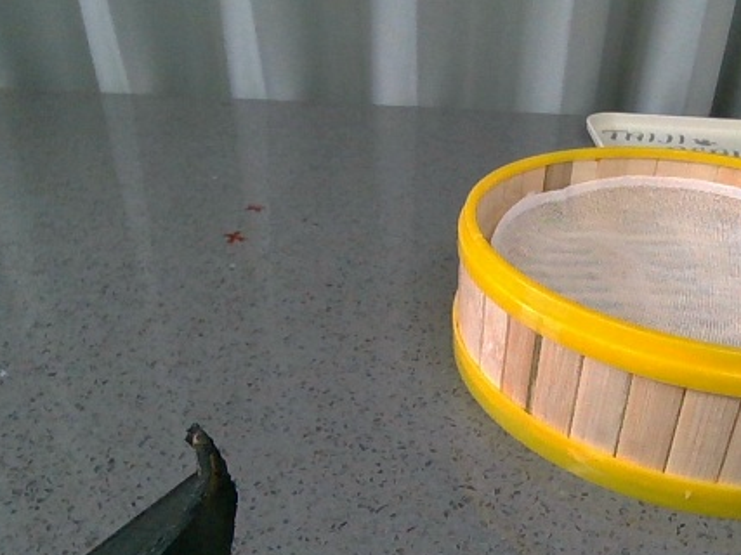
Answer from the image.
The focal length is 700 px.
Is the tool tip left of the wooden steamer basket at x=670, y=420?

yes

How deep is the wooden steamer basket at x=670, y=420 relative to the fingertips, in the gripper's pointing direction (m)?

about 0.103 m

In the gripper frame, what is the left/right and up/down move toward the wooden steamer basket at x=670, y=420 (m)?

right by 0.061 m, down by 0.065 m

